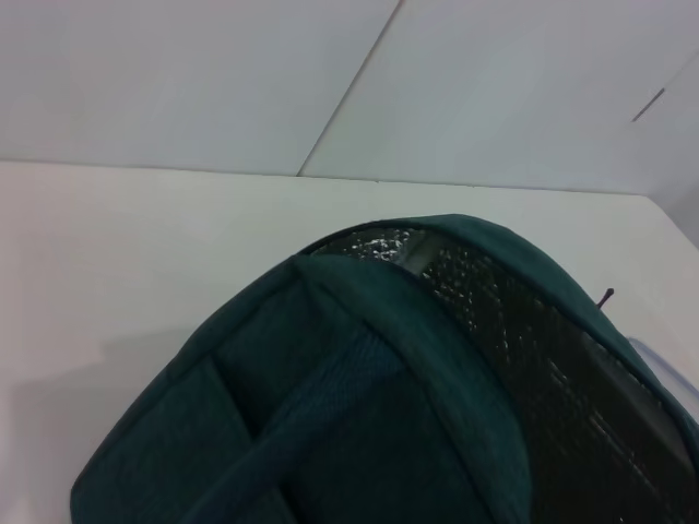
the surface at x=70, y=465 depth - 29.2 cm.
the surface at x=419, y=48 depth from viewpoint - 46.3 cm.
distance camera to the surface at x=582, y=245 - 70.0 cm.
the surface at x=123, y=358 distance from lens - 34.0 cm.
